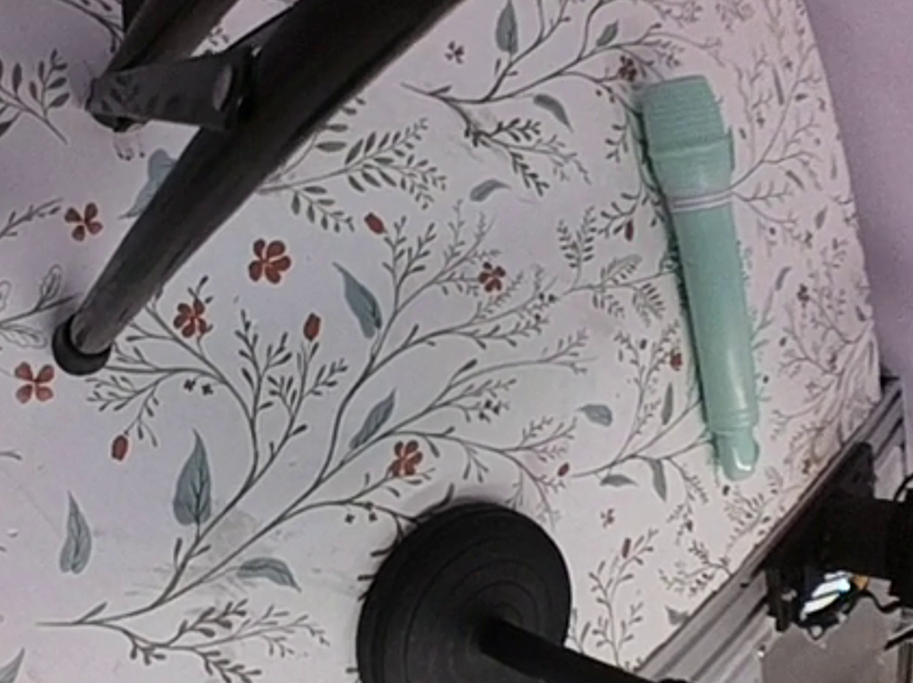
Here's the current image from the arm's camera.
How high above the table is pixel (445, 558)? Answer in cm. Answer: Approximately 1.7 cm
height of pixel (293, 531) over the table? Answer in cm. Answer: Approximately 0.0 cm
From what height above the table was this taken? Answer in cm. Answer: Approximately 24.4 cm
